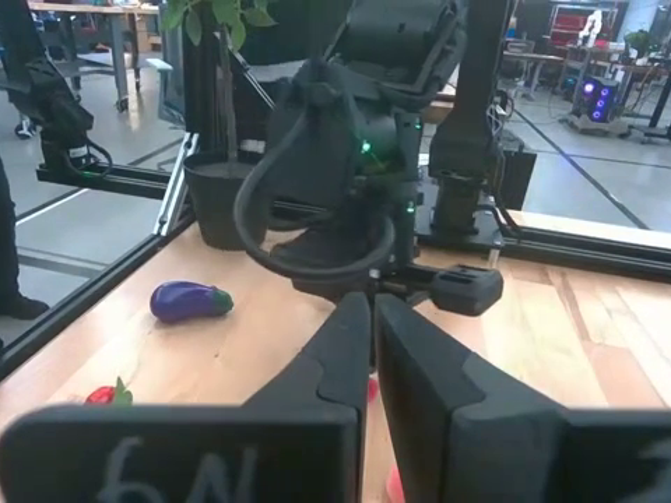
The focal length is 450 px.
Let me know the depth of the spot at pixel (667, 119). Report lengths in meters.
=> Roughly 5.195m from the viewpoint.
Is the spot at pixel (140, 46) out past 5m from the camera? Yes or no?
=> No
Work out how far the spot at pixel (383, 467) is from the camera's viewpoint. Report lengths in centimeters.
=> Depth: 30.6cm.
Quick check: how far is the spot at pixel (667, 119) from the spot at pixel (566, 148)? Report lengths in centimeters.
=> Close to 147.9cm.
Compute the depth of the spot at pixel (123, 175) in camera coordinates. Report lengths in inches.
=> Roughly 27.9in.
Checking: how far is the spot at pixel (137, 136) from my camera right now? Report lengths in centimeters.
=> Maybe 344.3cm.
